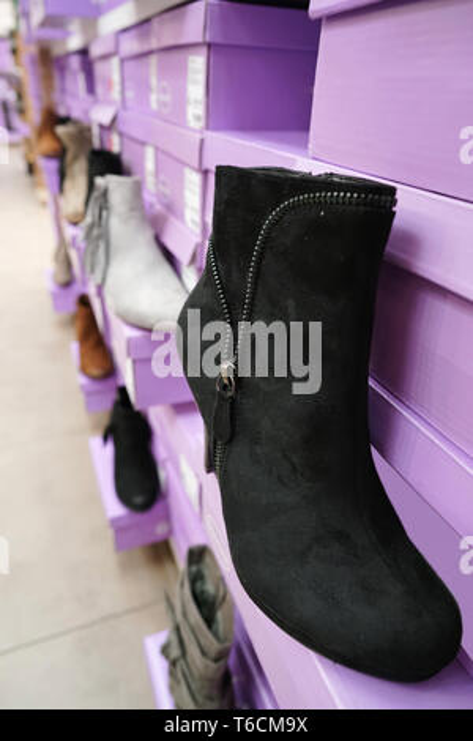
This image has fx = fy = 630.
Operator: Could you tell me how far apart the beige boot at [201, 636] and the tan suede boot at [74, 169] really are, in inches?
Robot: 36.1 inches
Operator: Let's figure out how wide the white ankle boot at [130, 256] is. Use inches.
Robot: 3.7 inches
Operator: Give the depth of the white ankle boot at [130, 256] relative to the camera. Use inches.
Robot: 30.8 inches
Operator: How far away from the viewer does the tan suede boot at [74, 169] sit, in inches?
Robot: 49.1 inches
